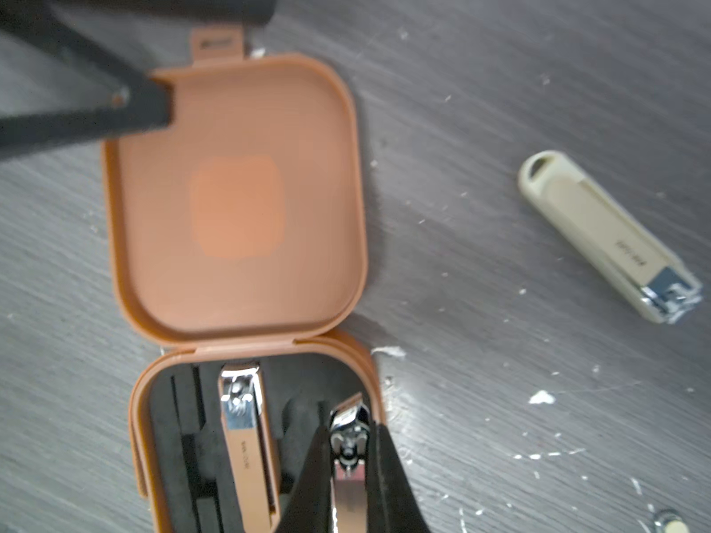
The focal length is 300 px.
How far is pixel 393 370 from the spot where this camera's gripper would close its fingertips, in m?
0.048

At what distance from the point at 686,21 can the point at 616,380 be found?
5.58 inches

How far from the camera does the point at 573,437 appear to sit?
14.1 cm

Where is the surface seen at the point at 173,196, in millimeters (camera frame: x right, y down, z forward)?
(-78, -28, 129)

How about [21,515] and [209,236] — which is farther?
[21,515]

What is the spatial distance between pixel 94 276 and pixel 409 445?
0.167 metres

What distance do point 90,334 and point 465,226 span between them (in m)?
0.181

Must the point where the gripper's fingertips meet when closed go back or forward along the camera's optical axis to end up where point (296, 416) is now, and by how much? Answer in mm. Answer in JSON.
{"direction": "forward", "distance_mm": 33}

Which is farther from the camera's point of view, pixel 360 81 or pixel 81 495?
pixel 81 495

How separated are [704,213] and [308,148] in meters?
0.172

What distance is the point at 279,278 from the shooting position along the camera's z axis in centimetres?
13.0

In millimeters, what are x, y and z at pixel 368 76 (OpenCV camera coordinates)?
(5, -74, 125)

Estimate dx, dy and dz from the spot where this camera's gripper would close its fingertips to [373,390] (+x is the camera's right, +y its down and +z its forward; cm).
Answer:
(0.5, -0.4, 2.6)

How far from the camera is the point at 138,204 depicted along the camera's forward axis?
5.13 inches

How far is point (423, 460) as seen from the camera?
14.5cm

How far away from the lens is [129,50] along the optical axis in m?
0.127

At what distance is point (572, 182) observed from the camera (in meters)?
0.119

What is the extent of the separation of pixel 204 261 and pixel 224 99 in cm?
6.4

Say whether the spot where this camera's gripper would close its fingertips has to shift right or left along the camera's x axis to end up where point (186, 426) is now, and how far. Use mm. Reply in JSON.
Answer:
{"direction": "left", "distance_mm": 76}

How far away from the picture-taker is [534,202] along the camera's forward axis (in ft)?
0.415

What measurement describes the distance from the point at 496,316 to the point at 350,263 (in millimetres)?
70

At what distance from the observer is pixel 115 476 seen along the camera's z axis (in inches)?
6.02

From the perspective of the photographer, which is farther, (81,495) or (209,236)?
(81,495)

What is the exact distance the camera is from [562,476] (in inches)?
5.64

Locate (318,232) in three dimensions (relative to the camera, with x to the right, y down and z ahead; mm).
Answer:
(-16, -14, 130)
